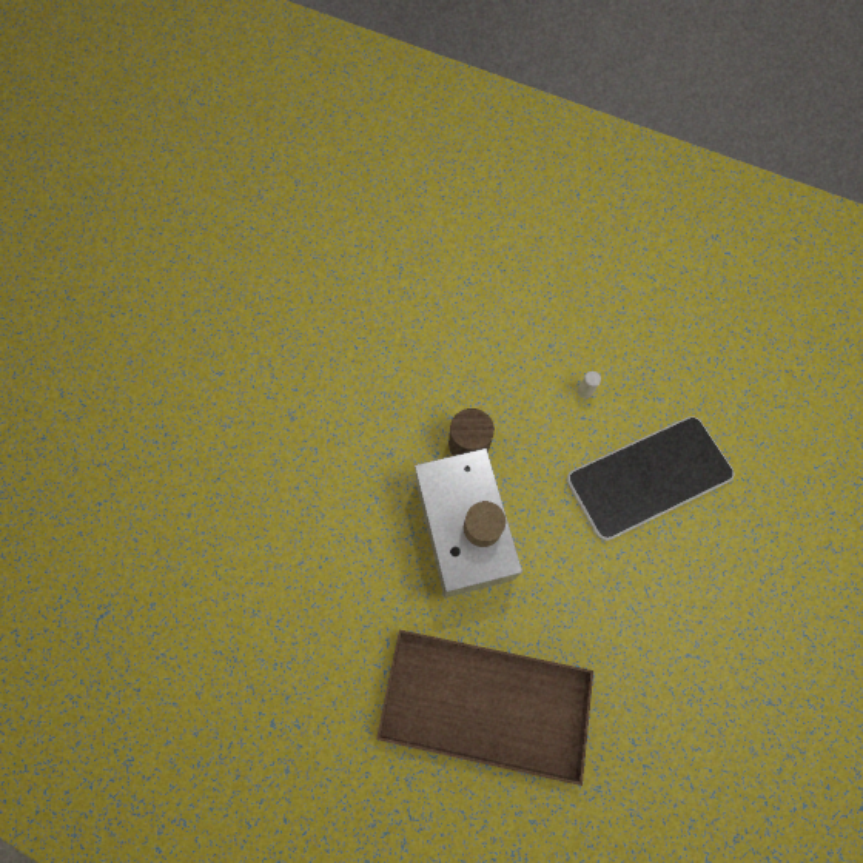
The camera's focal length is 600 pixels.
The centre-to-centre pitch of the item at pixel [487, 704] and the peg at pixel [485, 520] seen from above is 14.4 cm.
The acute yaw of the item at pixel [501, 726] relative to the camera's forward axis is 79 degrees.
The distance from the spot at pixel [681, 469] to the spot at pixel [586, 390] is 12.2 cm.
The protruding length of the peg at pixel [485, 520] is 3.0 cm.
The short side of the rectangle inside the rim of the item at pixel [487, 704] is 8.5 cm.
